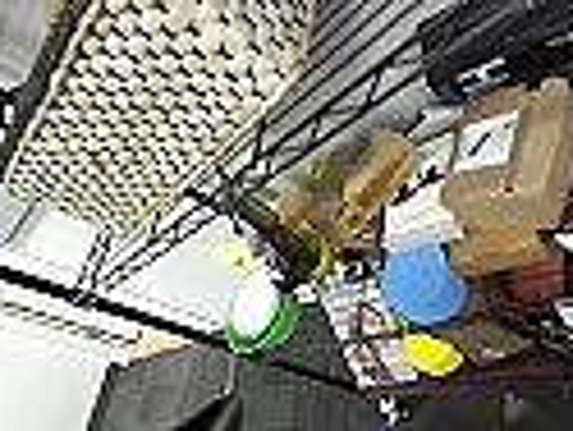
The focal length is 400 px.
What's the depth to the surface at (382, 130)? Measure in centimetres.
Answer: about 67.8 cm
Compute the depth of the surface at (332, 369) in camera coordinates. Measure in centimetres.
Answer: about 152.9 cm
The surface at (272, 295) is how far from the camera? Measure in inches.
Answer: about 34.8 in
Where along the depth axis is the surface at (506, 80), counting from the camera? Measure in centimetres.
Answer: about 56.4 cm
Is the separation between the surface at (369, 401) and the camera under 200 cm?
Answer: yes
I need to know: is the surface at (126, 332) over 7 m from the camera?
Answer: no
